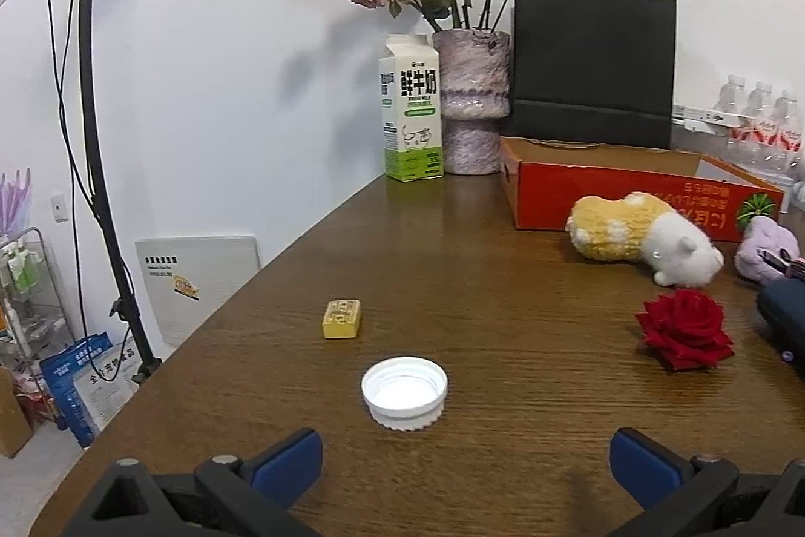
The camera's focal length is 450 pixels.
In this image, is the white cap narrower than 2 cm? No.
